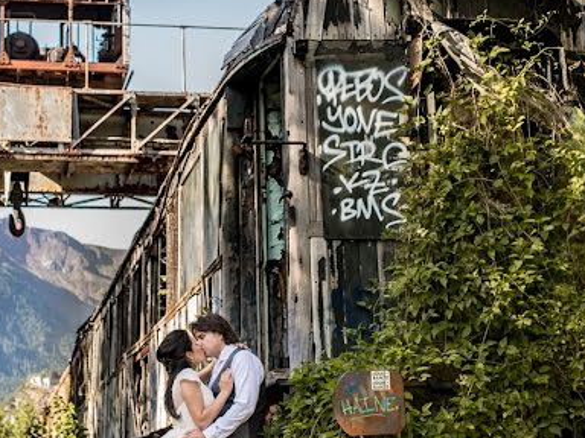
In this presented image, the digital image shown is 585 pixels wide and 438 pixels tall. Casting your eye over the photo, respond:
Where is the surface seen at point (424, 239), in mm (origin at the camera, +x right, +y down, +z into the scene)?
(1032, 162, 8660)

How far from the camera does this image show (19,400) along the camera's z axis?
44966mm

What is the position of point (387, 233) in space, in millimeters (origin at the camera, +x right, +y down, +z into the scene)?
(780, 120, 9047)

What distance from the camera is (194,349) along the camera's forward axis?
7.02 m

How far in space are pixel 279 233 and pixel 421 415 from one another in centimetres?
228

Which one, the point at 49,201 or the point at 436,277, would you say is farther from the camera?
the point at 49,201

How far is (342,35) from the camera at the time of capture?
9.52 meters

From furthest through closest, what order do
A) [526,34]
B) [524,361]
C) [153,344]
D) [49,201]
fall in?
[49,201] → [153,344] → [526,34] → [524,361]

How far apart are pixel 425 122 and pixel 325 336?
203 cm

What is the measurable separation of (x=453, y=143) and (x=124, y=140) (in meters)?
11.0

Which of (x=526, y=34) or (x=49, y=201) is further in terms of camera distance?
(x=49, y=201)

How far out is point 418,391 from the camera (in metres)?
8.34

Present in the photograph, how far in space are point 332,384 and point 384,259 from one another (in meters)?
1.39

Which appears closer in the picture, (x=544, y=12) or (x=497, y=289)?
(x=497, y=289)

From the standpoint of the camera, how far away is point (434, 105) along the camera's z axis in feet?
31.1

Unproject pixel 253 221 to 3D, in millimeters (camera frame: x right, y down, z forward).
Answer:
(-350, 21, 9762)

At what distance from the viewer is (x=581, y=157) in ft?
28.7

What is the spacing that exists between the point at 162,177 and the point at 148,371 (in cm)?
614

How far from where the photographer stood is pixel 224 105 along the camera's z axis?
33.6 feet

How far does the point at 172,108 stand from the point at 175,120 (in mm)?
284

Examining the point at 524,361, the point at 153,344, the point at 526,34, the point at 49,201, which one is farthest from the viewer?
the point at 49,201

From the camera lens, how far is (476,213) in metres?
8.68

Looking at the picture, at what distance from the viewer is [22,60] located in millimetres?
20132
